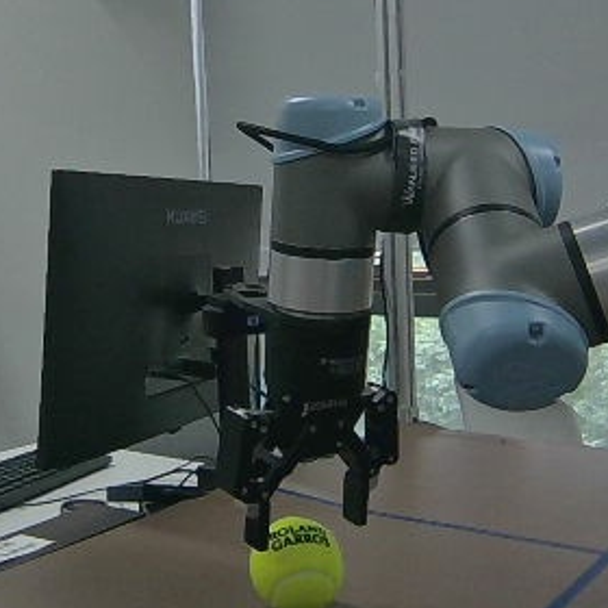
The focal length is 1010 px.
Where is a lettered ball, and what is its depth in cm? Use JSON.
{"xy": [298, 572], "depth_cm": 71.6}
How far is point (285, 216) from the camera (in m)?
0.695
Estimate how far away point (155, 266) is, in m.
1.221
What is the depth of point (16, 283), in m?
2.541
